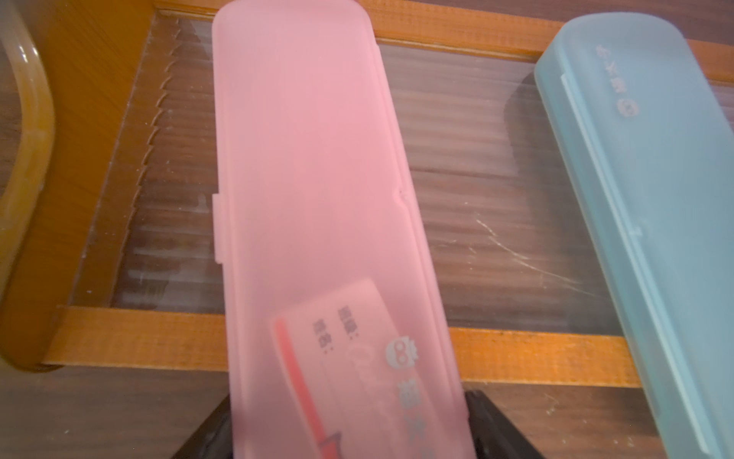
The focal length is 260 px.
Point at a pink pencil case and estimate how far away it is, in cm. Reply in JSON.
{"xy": [299, 45], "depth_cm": 12.1}
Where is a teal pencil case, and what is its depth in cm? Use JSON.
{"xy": [640, 125], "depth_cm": 12.2}
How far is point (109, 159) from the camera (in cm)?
12.2
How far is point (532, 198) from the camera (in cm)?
14.6
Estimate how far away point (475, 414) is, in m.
0.08
